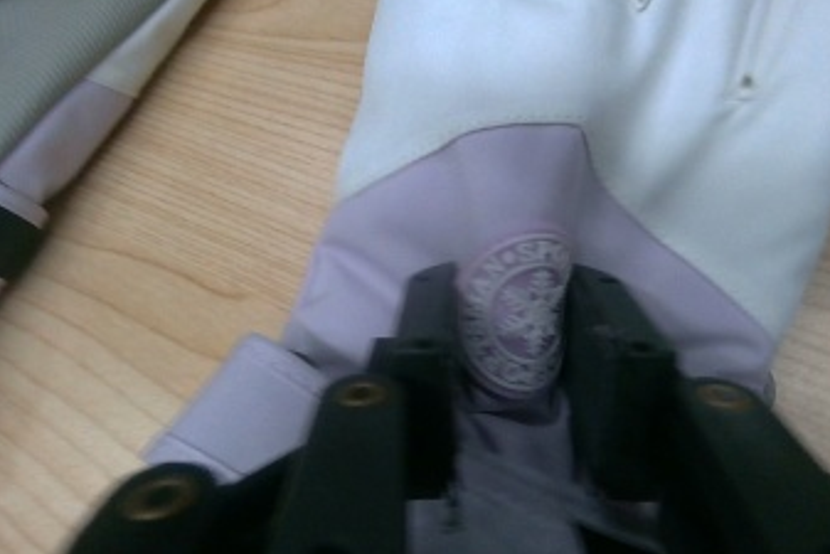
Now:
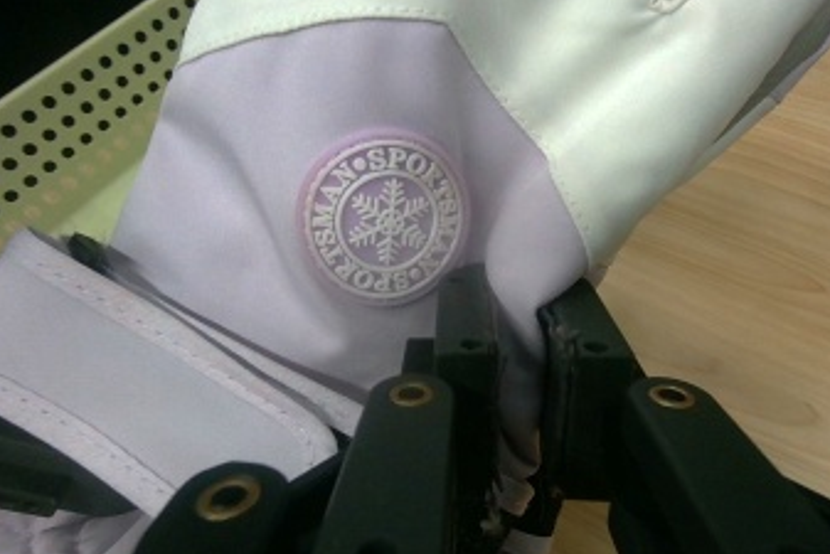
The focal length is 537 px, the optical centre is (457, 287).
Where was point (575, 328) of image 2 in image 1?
on the gripper
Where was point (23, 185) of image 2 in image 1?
out of view
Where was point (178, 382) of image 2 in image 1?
out of view
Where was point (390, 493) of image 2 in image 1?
on the gripper
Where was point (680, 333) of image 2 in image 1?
out of view
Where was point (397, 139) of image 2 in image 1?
moved
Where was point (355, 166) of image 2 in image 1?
moved
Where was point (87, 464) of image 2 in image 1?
out of view
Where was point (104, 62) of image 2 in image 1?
out of view
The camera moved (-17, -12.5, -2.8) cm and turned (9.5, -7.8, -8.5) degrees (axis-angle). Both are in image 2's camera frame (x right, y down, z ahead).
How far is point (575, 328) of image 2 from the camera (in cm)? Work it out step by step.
Match in image 1: it moves with the camera, so can't triangulate
Depth by eye ≈ 8.5 cm
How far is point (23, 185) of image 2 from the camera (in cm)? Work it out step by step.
Match in image 1: out of view, so can't triangulate
Depth by eye ≈ 36.0 cm
